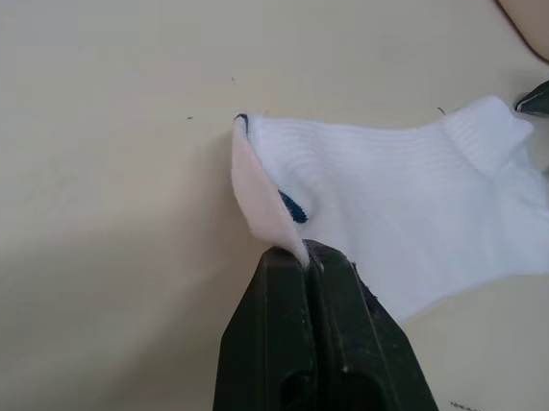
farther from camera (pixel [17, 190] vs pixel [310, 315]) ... pixel [17, 190]
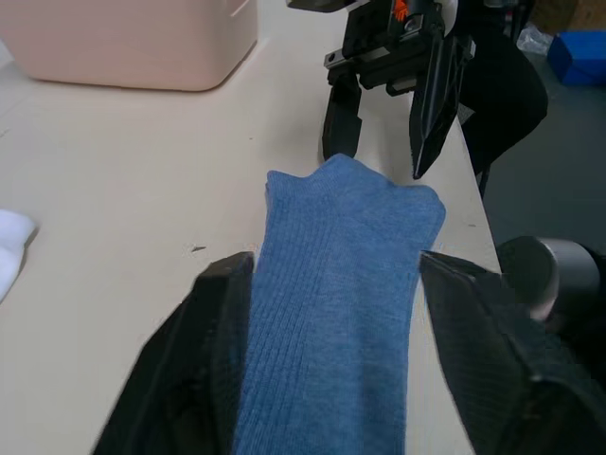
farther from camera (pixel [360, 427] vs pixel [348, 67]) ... pixel [348, 67]
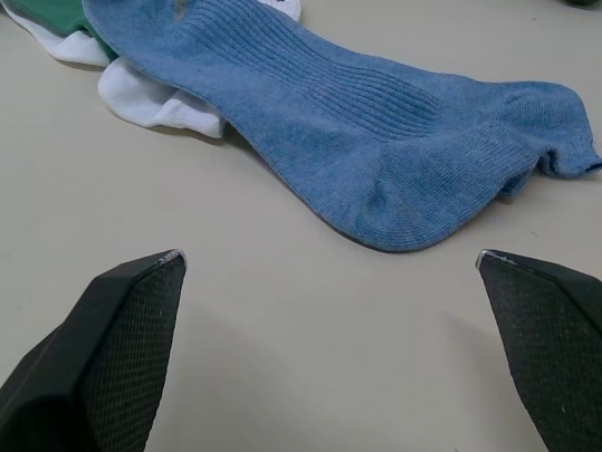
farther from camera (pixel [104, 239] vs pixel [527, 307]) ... pixel [104, 239]
